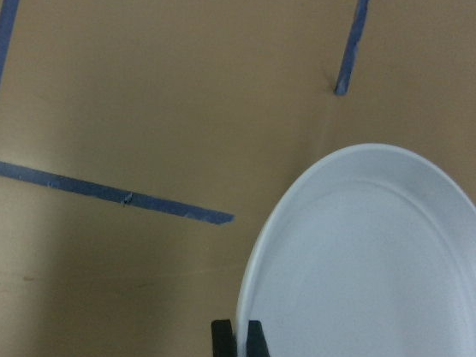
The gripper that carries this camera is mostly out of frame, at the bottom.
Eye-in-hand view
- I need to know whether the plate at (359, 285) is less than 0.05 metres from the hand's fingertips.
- nope
